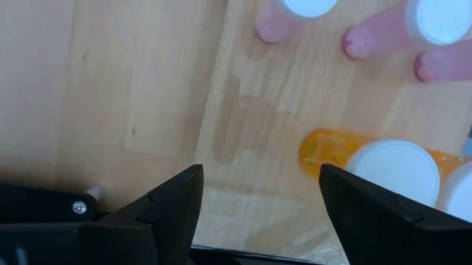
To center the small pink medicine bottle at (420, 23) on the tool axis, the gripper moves 6.5 cm to the right and 6.5 cm up.
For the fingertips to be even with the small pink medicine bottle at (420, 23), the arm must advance 1.2 cm.
